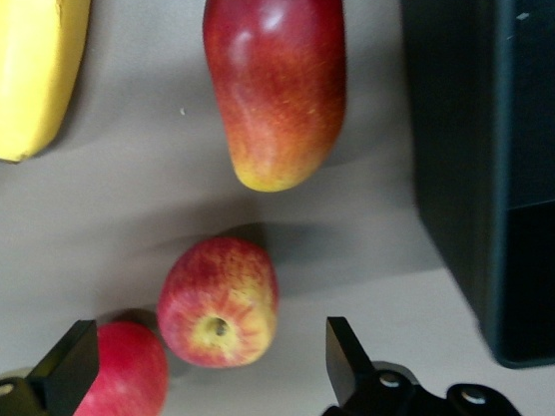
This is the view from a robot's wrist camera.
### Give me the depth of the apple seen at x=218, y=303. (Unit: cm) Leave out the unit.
20.1

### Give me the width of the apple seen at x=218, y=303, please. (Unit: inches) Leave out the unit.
2.7

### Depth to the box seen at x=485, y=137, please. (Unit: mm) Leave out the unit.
129

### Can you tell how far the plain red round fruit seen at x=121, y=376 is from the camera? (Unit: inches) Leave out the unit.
9.4

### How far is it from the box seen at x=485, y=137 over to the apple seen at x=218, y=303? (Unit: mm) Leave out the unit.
142

